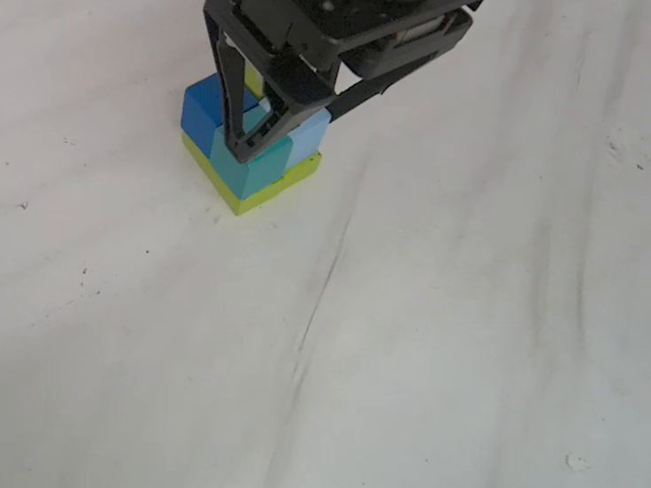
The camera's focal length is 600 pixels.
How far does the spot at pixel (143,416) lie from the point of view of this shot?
~274 mm
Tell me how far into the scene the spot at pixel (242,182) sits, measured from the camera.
~323 mm
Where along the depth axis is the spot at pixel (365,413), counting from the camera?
~311 mm
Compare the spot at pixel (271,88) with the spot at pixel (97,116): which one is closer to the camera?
the spot at pixel (271,88)
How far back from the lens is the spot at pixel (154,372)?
~285 mm
